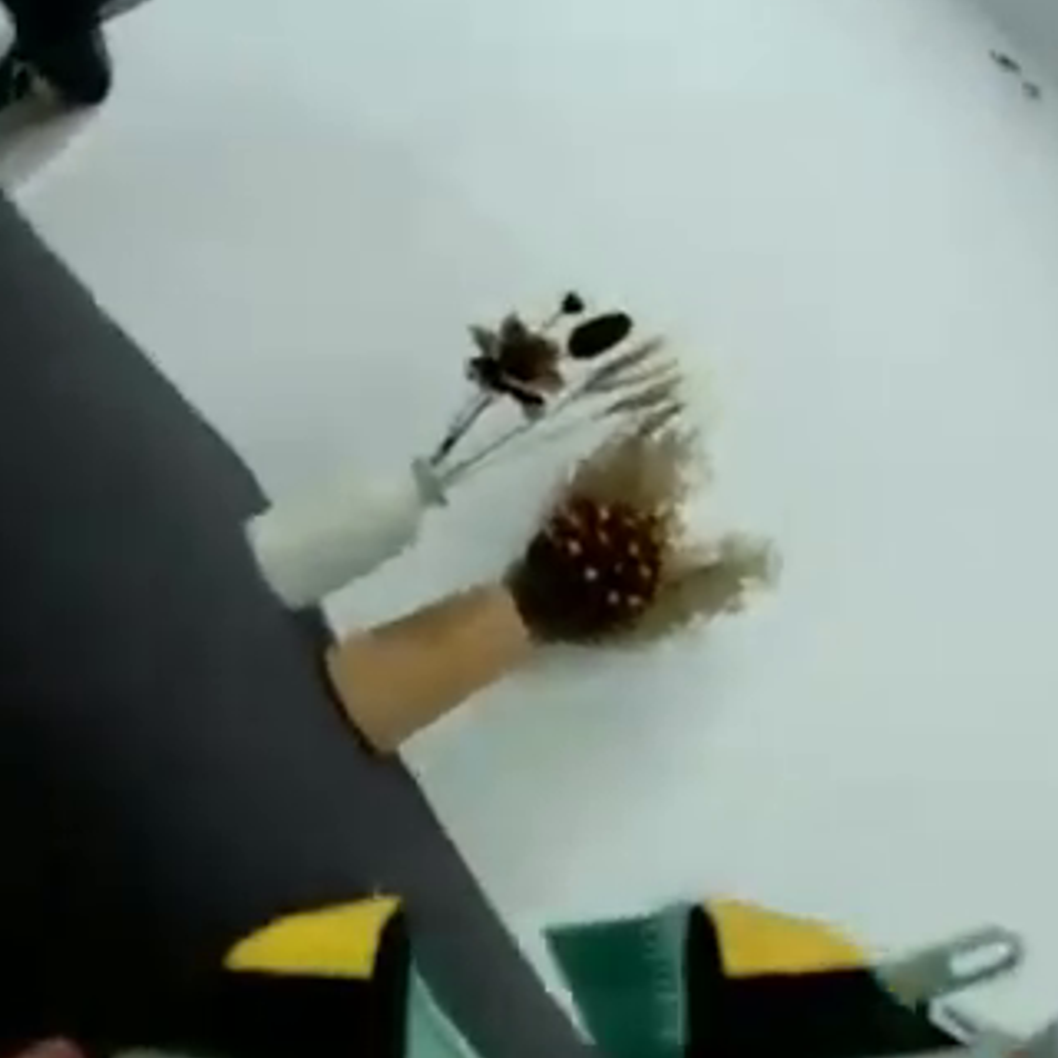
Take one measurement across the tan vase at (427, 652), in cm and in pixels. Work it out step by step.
Real span: about 7.1 cm
Edges: (409, 617), (455, 708)
Span in the image = sqrt((455 - 409)^2 + (708 - 617)^2) = 102 px
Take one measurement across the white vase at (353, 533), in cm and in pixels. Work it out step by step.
Real span: about 6.0 cm
Edges: (329, 490), (373, 568)
Span in the image = sqrt((373 - 329)^2 + (568 - 490)^2) = 90 px
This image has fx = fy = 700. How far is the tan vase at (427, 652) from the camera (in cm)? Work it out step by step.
Distance from the camera = focal length * real span / span in the image = 700 * 7.1 / 102 = 48.7 cm
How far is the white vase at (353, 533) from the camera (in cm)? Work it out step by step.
Distance from the camera = focal length * real span / span in the image = 700 * 6.0 / 90 = 46.7 cm
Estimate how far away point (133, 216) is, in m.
0.621
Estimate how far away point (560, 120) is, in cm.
70.0
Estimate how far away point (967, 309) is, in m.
0.748
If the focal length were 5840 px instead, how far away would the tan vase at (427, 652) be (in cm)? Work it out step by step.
Distance from the camera = focal length * real span / span in the image = 5840 * 7.1 / 102 = 406.5 cm
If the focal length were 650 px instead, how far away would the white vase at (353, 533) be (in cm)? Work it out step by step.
Distance from the camera = focal length * real span / span in the image = 650 * 6.0 / 90 = 43.3 cm
